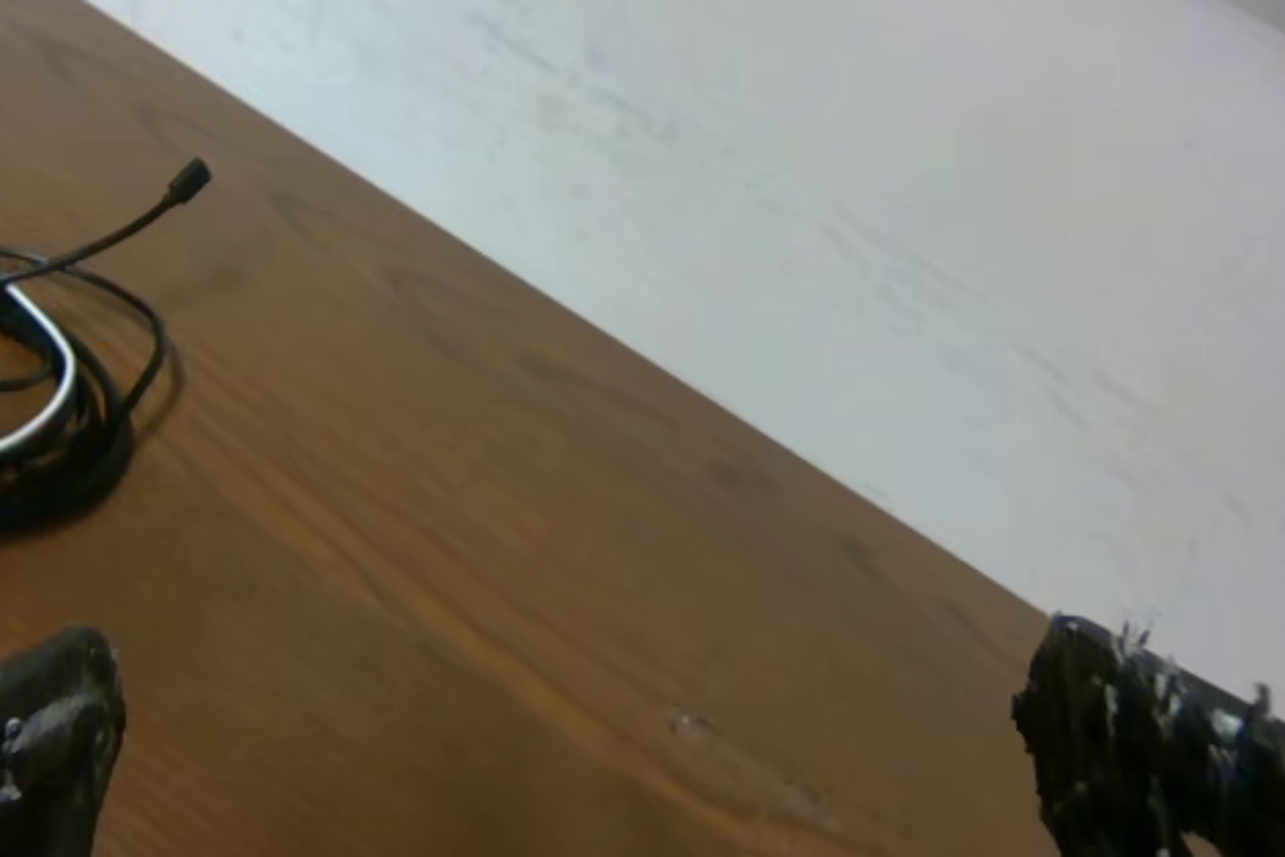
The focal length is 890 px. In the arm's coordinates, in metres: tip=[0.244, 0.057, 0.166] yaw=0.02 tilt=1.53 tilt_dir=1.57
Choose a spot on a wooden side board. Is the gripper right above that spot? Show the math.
Wooden side board: pixel (543, 647)
Where the gripper would land: below the picture
Error right in the picture ≈ 0.067 m
Error up in the picture ≈ 0.200 m
Picture right, in the arm's axes = (cos(yaw), sin(yaw)) = (cos(0.02), sin(0.02)) = (1.000, 0.020)
Picture up, in the arm's axes = (-sin(yaw), cos(yaw)) = (-0.020, 1.000)
Move = error right × picture right + error up × picture up = 0.067 × (1.000, 0.020) + 0.200 × (-0.020, 1.000) = (0.063, 0.201) m
Target = tip + move = (0.244, 0.057) + (0.063, 0.201) = (0.307, 0.258) m
Length of the move = √(0.063² + 0.201²) = 0.211 m
Lined up (within 0.02 m)? 0.211 ≥ 0.02, so no
